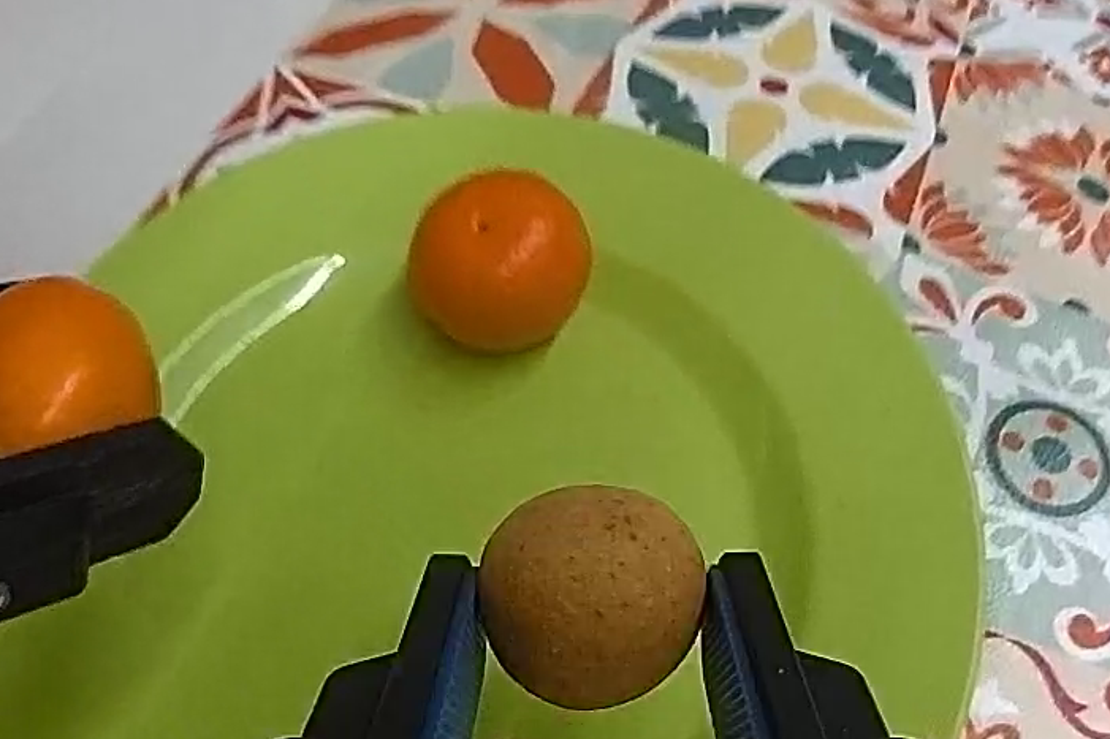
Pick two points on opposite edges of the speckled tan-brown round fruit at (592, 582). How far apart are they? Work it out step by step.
Actual size ≈ 2.7 cm
Edges: (592, 486), (592, 708)
Size in the image = 708 - 486 = 222 px
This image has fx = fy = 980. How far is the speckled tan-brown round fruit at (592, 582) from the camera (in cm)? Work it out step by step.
Depth = focal length · actual size / size in the image = 980 · 2.7 / 222 = 11.9 cm
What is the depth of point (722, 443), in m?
0.209
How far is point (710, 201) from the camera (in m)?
0.231
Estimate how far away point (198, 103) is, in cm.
29.2
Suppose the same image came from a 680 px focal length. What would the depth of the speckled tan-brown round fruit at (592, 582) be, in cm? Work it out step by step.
Depth = focal length · actual size / size in the image = 680 · 2.7 / 222 = 8.3 cm
